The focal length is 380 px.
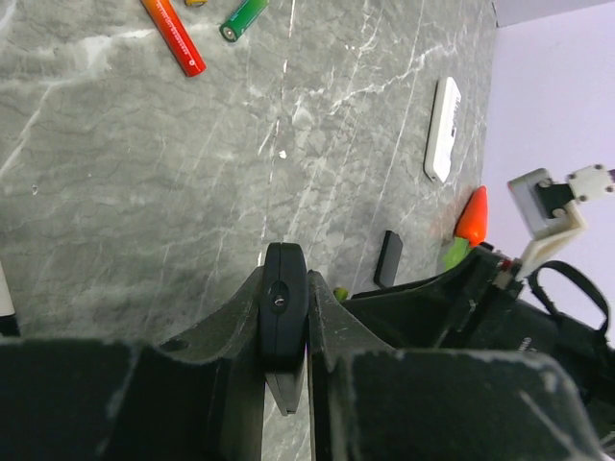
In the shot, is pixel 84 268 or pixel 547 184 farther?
pixel 547 184

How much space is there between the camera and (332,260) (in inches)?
11.92

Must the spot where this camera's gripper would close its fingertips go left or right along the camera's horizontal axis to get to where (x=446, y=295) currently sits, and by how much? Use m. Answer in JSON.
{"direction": "right", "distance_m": 0.089}

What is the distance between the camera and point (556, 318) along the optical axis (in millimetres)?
223

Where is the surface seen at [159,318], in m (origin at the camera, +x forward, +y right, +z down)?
(0.181, -0.071, 0.041)

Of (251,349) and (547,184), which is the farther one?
(547,184)

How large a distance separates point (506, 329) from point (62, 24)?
261 millimetres

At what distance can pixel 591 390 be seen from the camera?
0.202m

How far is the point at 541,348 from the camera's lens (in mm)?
213

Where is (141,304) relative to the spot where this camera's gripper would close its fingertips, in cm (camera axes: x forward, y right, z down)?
(2.4, -7.0, 1.6)

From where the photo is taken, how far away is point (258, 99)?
8.81 inches

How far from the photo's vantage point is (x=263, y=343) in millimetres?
98

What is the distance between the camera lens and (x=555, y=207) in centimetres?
21.7

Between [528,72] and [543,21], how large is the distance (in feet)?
0.335

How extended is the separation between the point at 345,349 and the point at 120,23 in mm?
162

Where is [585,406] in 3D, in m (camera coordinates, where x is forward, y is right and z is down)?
(0.201, 0.151, 0.094)

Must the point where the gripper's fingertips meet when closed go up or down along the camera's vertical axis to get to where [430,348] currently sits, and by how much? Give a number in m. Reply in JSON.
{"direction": "down", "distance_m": 0.052}

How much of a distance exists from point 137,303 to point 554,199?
233mm

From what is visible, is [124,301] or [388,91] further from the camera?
[388,91]

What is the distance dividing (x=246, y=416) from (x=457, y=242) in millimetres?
512

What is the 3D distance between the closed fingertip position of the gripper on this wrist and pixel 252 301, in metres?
0.044

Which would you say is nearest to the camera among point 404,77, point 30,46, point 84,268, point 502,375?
point 502,375

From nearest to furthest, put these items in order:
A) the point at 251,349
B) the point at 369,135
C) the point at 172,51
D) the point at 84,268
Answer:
the point at 251,349 → the point at 84,268 → the point at 172,51 → the point at 369,135

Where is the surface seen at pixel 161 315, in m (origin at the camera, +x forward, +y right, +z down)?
(0.182, -0.070, 0.040)

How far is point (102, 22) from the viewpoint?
15.0 cm

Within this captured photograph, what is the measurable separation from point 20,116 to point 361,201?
0.837 feet

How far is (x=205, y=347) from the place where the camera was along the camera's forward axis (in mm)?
74
